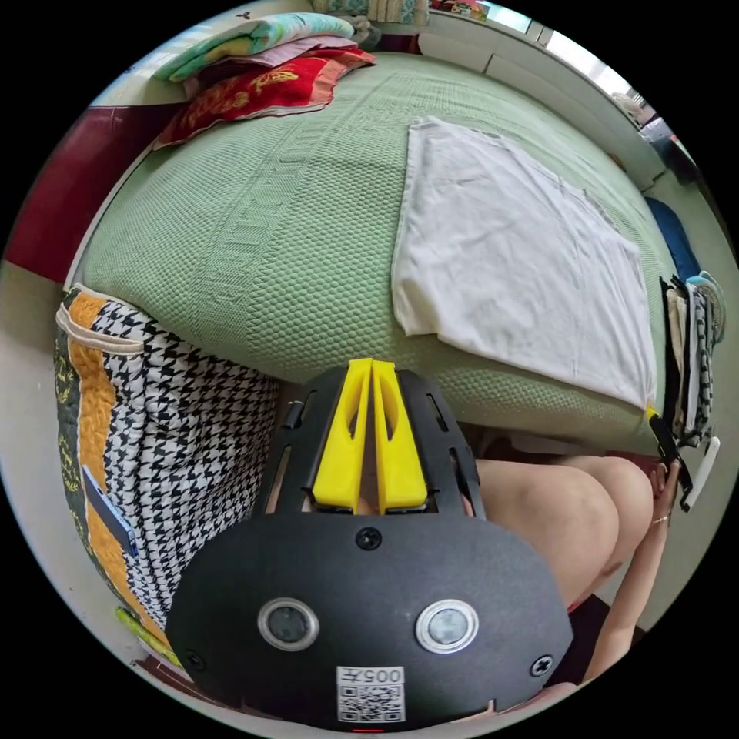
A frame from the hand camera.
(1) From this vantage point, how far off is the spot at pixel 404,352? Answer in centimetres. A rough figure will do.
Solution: roughly 19 centimetres
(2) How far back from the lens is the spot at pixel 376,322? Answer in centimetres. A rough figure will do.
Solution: roughly 18 centimetres
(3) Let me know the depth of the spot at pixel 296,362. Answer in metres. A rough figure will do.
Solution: roughly 0.20 metres
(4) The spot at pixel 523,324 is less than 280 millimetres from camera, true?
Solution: yes
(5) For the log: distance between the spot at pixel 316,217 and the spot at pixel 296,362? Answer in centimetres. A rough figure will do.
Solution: roughly 15 centimetres
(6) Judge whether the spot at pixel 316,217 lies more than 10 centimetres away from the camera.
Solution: yes
